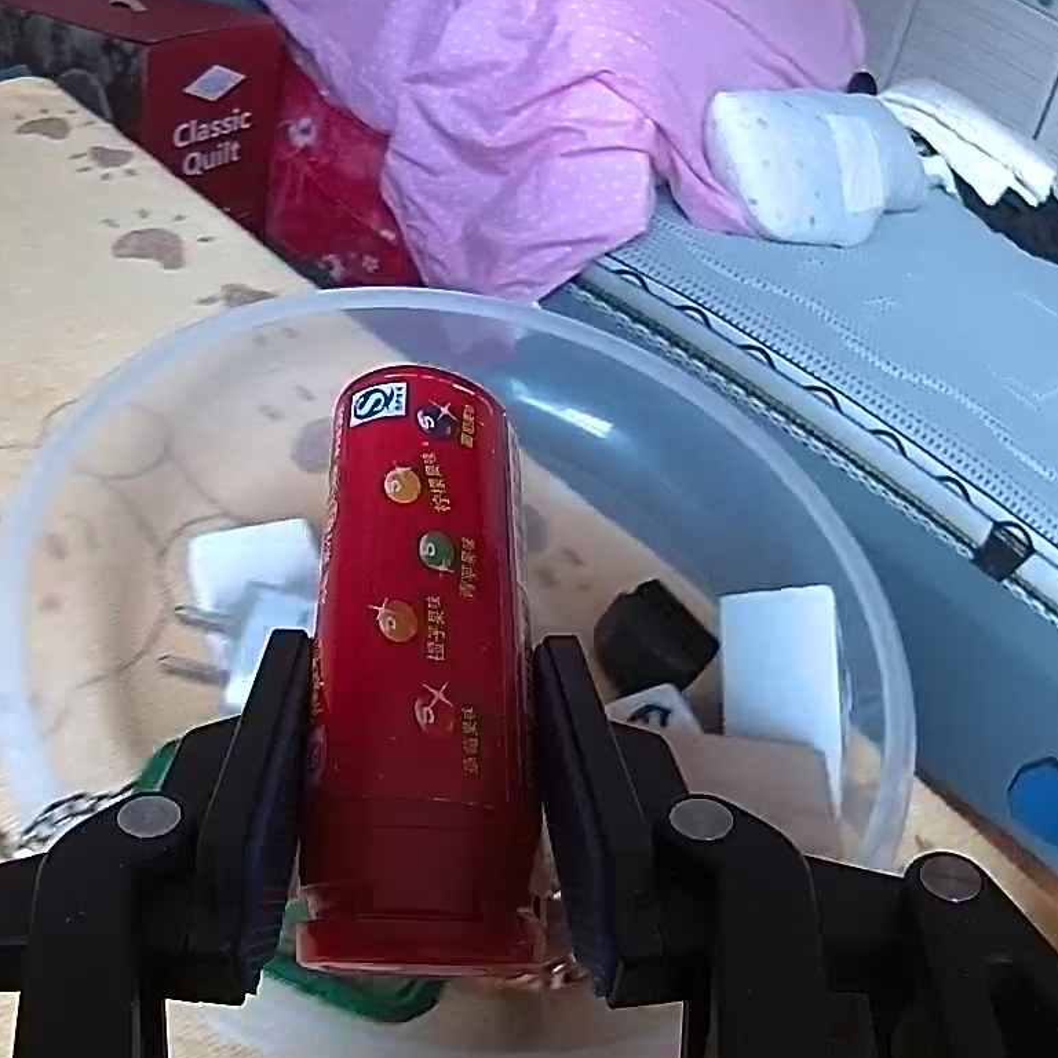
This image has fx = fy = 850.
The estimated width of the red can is 3 cm.
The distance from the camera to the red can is 9 cm.
